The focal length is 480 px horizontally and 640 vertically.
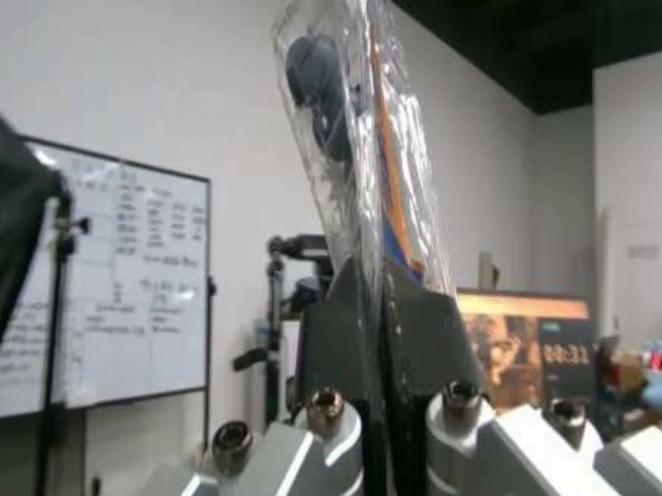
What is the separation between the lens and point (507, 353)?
120.4cm

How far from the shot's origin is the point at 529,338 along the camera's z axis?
4.024ft

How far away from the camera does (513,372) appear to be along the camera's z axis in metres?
1.198

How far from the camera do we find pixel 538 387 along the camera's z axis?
1.213 metres
